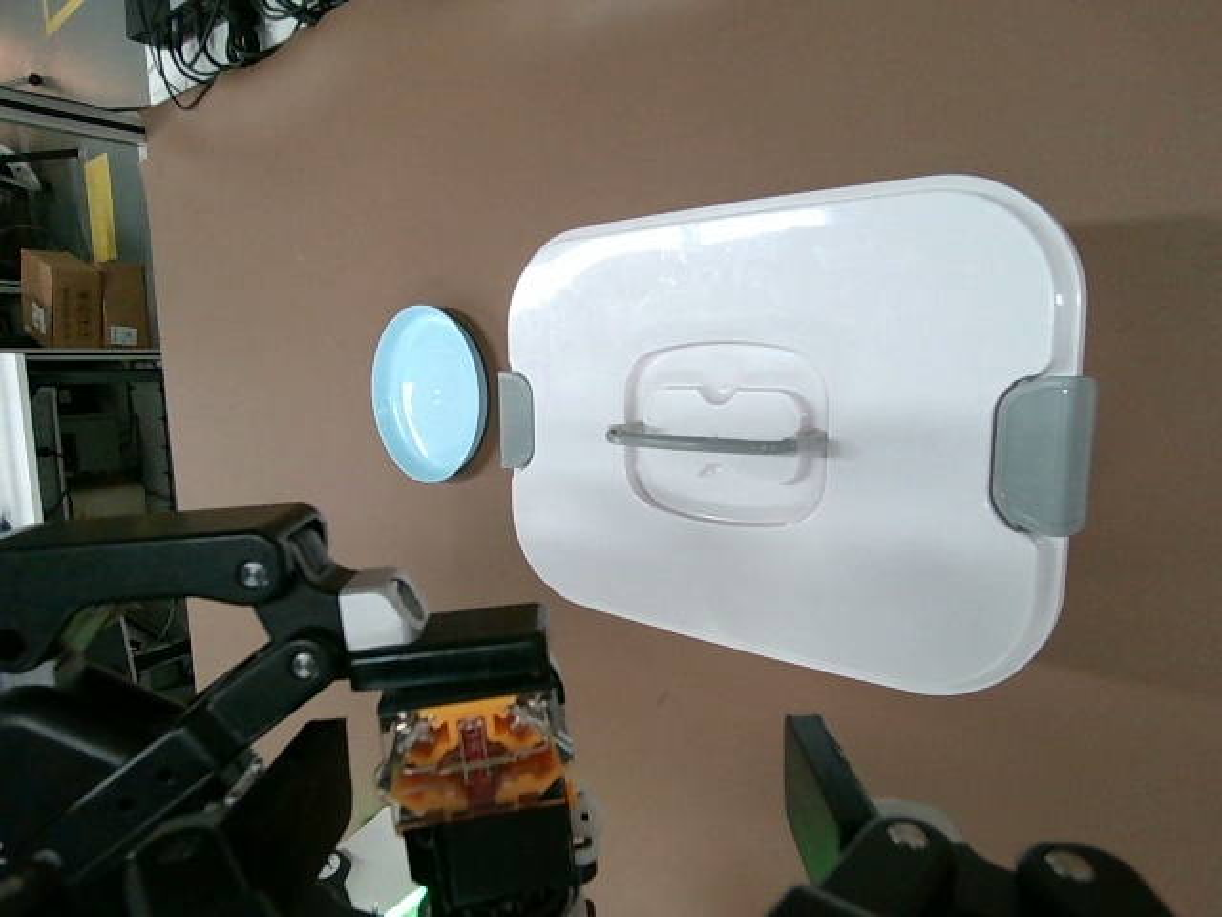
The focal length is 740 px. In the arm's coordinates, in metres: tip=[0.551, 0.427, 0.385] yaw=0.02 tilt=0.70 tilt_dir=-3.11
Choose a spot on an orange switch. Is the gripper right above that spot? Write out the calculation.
Orange switch: pixel (472, 763)
Spot straight below the gripper: (566, 730)
Gap right in the image ≈ 0.001 m
Gap up in the image ≈ 0.005 m (as if seen from straight overhead; perspective puts the point's pixel below the landing spot)
Image right, in the arm's axes = (cos(yaw), sin(yaw)) = (cos(0.02), sin(0.02)) = (1.000, 0.020)
Image up, in the arm's axes = (-sin(yaw), cos(yaw)) = (-0.020, 1.000)
Move = gap right * image right + gap up * image up = 0.001 * (1.000, 0.020) + 0.005 * (-0.020, 1.000) = (0.001, 0.005) m
New position = tip + move = (0.551, 0.427) + (0.001, 0.005) = (0.552, 0.432) m
Length of the move = sqrt(0.001^2 + 0.005^2) = 0.005 m
Lined up (within 0.02 m)? 0.005 < 0.02, so yes
